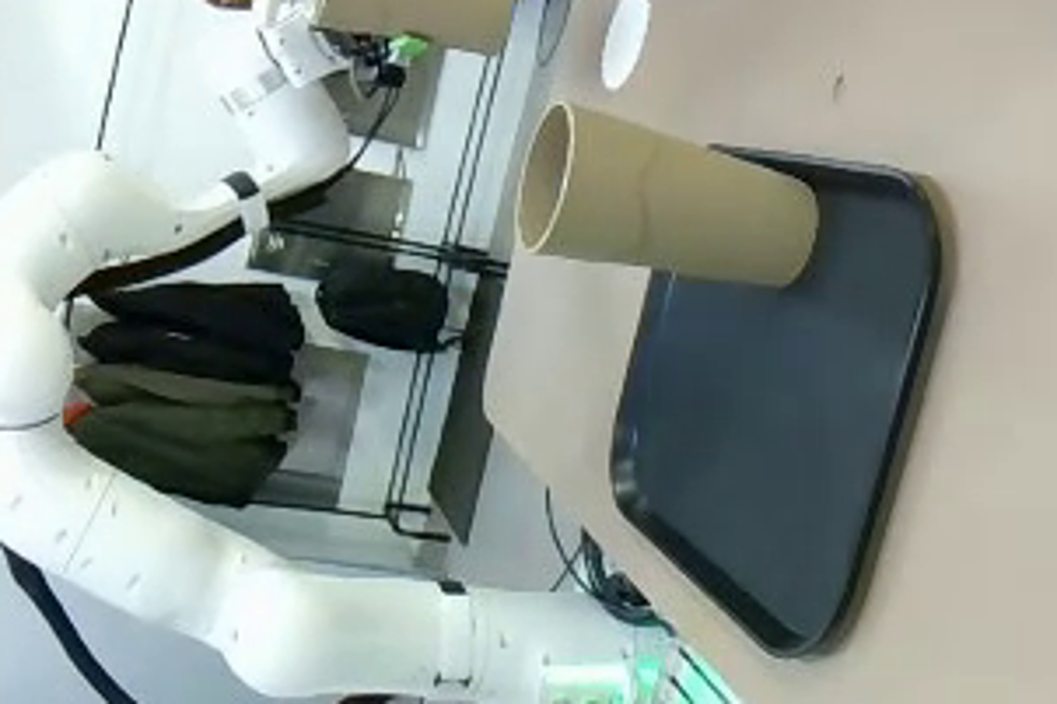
Edge to edge, how wide is the placed cup near 628,194?
Answer:
7.1 cm
What is the true length of the placed cup near 628,194, not its size in pixels?
Answer:
17.4 cm
How far apart are the placed cup near 628,194 and the black tray near 768,397 in real space, point to point?
Answer:
15.8 cm
